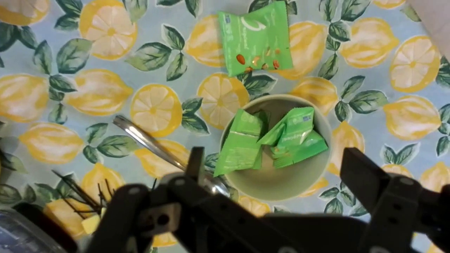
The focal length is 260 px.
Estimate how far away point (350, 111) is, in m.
0.383
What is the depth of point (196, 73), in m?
0.360
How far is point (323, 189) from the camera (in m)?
0.418
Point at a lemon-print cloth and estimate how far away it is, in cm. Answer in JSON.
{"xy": [103, 58], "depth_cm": 35.0}
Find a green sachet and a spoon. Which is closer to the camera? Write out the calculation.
Green sachet: at (255, 32), depth ~ 32.8 cm
Spoon: at (216, 187), depth ~ 38.3 cm
Depths: 32.8 < 38.3
Closer to the camera: green sachet
